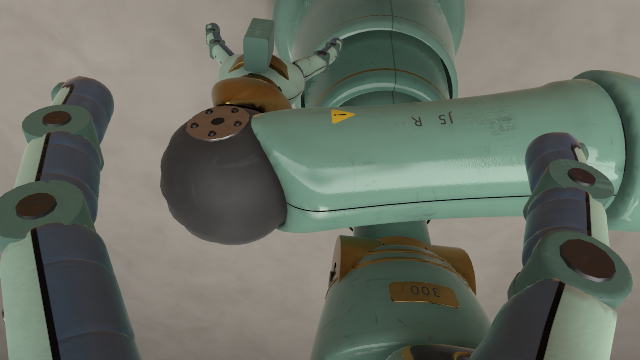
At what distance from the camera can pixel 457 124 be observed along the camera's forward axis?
18.1cm

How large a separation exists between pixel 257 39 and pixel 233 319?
2135mm

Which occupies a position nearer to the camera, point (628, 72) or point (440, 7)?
point (440, 7)

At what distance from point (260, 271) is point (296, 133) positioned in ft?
5.916

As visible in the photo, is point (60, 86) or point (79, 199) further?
point (60, 86)

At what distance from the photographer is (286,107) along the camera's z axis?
0.229 meters

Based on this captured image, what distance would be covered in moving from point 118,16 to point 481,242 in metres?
1.512

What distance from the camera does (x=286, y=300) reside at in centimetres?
205.1

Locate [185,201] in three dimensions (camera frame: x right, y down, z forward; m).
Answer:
(-0.058, 0.009, 0.182)

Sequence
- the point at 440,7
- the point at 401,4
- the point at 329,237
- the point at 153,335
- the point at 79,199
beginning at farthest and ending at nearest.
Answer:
1. the point at 153,335
2. the point at 329,237
3. the point at 440,7
4. the point at 401,4
5. the point at 79,199

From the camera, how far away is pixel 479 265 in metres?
1.824

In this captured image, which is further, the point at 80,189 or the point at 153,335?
the point at 153,335

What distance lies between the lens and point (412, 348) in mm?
297

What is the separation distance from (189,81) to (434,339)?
1.183 meters

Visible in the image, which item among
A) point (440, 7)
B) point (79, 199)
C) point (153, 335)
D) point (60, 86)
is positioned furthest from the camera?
point (153, 335)

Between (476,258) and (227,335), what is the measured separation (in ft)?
4.435

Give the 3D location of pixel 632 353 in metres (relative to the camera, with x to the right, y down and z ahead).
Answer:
(1.638, 0.909, 2.232)

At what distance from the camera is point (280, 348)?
2350 millimetres

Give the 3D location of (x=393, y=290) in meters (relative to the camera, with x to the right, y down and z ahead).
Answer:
(0.064, 0.096, 0.372)

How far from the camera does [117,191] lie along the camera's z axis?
1.631 m

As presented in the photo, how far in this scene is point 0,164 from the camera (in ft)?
5.141

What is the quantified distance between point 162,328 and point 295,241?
103.3 centimetres

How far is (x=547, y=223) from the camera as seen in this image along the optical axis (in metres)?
0.069
